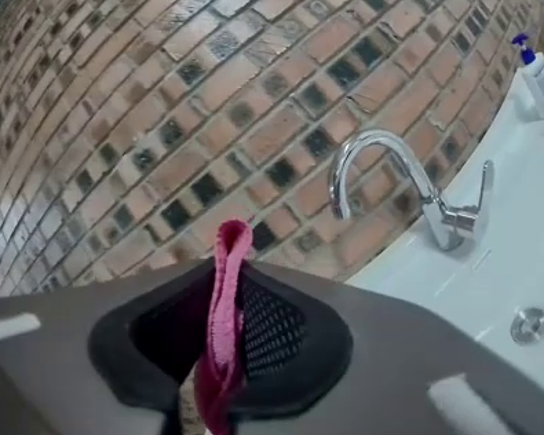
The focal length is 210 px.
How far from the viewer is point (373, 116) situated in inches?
12.50

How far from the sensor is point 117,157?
1.023 ft

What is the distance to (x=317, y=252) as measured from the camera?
0.380 m

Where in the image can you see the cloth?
(227,309)

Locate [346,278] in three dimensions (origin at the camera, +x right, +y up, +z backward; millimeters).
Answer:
(138, -116, -399)

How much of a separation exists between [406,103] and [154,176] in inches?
18.62

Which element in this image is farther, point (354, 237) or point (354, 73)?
point (354, 237)

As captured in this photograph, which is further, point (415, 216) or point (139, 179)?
point (415, 216)

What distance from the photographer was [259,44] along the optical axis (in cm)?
27.0

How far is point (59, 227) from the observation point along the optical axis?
1.148ft

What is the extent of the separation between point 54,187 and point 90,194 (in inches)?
4.96

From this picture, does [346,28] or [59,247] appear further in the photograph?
[59,247]

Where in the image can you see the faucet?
[435,211]

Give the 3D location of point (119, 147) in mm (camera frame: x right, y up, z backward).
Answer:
(-285, 119, -307)

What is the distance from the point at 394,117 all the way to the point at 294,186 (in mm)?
215

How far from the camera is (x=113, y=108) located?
11.13 inches

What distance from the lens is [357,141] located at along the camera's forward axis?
0.247m

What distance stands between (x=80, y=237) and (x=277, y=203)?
1.438ft

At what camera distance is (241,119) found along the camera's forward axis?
0.307 meters
